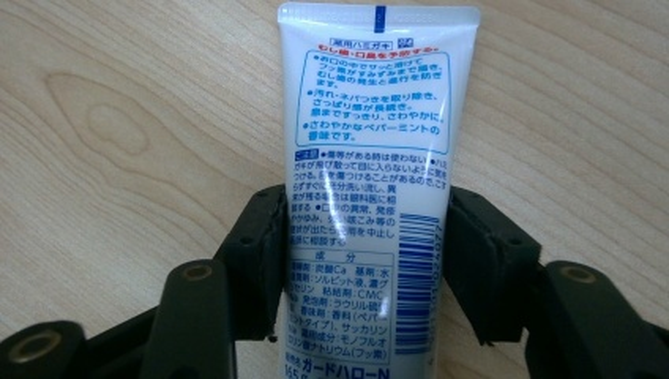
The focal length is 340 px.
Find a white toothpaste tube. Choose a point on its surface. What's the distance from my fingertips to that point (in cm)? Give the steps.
Where the fingertips would meet: pixel (360, 215), depth ≈ 11.2 cm
White toothpaste tube: pixel (377, 59), depth ≈ 10.0 cm
Ahead = object depth - fingertip depth = 10.0 - 11.2 = -1.2 cm
Right of the fingertips ≈ 0.4 cm
Down from the fingertips ≈ -4.7 cm
Total distance = √(ahead² + right² + down²) = √((-1.2)² + 0.4² + (-4.7)²) = 4.9 cm
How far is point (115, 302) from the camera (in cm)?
11.4
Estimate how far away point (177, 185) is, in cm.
11.4
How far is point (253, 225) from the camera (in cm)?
7.3
